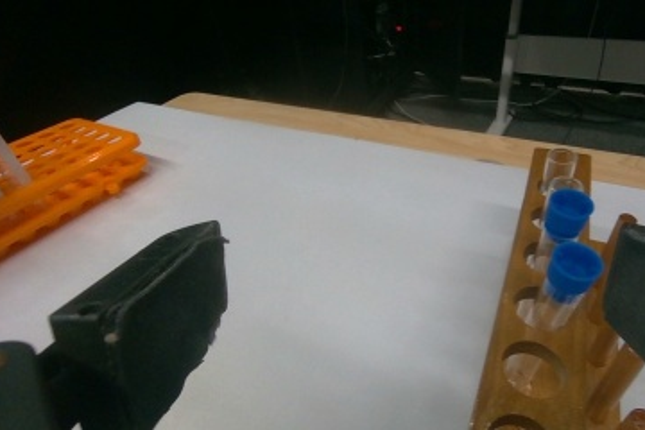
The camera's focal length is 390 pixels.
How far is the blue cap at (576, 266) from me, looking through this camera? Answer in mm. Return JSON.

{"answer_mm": 137}

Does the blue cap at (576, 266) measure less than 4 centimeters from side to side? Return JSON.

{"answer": true}

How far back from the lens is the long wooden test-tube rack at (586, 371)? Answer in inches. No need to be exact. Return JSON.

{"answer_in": 6}

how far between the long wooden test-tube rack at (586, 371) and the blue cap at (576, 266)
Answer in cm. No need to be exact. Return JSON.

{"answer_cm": 4}

